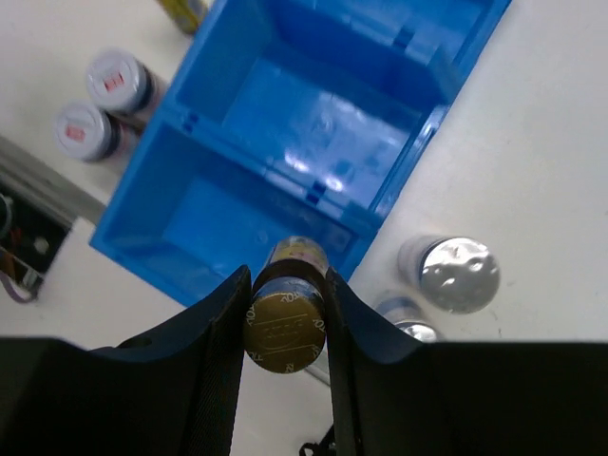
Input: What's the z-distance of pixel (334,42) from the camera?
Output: 365 millimetres
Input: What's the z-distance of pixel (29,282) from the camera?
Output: 489 millimetres
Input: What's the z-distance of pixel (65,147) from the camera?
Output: 381 millimetres
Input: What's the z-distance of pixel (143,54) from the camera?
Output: 467 millimetres
